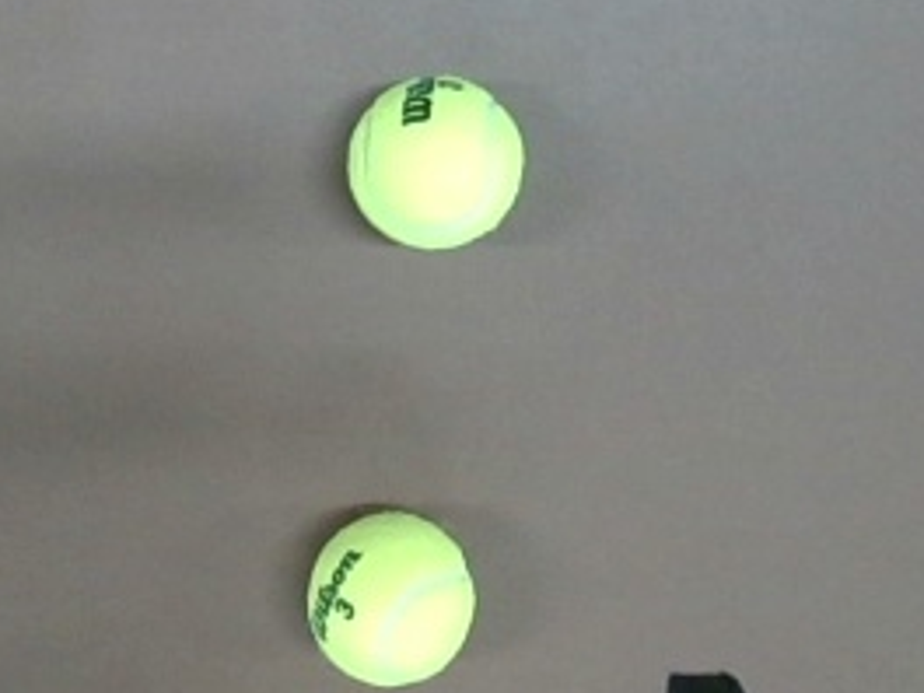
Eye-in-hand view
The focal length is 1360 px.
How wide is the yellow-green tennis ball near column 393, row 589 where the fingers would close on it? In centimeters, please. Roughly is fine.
Somewhere near 7 cm.

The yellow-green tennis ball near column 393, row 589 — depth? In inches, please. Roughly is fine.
The camera is 21 in from the yellow-green tennis ball near column 393, row 589.

